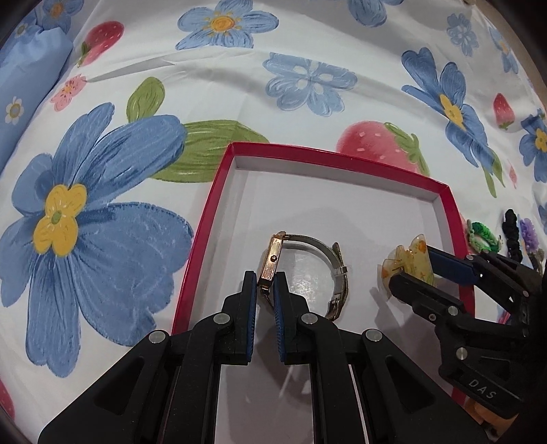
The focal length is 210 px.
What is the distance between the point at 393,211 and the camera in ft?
0.52

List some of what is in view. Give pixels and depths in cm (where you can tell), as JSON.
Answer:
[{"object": "bedsheet", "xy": [239, 85], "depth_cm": 19.2}, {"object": "black scrunchie", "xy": [511, 232]}, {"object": "wristwatch", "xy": [274, 261], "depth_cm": 11.9}, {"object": "green braided band", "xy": [482, 236]}, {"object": "red-rimmed box", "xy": [200, 239], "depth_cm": 12.2}]

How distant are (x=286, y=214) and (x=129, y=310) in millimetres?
129

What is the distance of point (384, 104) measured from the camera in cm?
20.0

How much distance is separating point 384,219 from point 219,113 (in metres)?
0.18

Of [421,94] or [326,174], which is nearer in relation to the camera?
[326,174]

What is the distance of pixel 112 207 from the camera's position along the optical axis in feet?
0.44

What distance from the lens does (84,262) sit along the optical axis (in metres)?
0.12

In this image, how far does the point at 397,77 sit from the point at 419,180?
22.2 centimetres

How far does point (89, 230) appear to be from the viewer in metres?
0.13

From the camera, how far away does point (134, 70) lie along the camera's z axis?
18.3cm

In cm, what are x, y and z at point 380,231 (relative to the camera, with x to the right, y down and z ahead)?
(9.3, 0.5, 15.0)

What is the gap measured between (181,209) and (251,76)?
16.5 centimetres

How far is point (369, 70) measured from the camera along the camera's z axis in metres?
0.21

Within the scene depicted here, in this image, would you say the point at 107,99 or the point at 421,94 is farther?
the point at 421,94

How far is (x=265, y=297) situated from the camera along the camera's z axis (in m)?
0.12

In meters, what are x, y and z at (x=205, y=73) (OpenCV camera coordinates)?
(-0.066, -0.172, 0.188)

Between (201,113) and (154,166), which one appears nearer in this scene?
(154,166)
